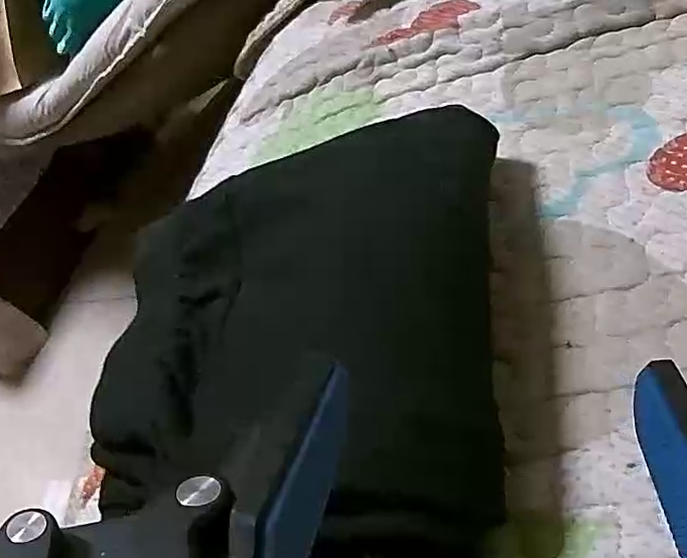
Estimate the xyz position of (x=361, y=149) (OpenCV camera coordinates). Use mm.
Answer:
(7, -57, 271)

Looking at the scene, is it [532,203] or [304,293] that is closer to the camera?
[304,293]

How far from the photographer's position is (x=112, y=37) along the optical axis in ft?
2.127

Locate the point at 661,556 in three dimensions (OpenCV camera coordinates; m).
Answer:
(0.087, 0.085, 0.152)

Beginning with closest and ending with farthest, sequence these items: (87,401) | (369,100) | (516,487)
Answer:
(516,487)
(369,100)
(87,401)

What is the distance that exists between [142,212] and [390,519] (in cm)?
121.6

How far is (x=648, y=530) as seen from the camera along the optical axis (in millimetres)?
159

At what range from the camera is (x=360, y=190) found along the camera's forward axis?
252 millimetres

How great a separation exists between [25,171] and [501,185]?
1.188 metres

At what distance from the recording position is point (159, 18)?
61.1cm

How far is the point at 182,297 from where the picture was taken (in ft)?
0.875

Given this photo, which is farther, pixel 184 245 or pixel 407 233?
pixel 184 245

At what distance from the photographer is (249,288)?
0.808ft

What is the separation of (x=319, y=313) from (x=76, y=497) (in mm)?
211

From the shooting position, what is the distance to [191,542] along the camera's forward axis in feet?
0.248

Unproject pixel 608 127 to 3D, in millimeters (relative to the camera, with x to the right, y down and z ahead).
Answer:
(128, -74, 275)

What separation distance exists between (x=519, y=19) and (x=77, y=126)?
0.636 meters

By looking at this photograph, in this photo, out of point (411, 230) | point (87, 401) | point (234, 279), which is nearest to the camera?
point (411, 230)

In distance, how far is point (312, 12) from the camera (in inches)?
22.08

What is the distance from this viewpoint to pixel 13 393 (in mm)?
1140

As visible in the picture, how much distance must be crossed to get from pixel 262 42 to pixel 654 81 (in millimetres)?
431

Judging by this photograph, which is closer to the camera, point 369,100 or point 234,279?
point 234,279

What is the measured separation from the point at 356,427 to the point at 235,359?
65 mm
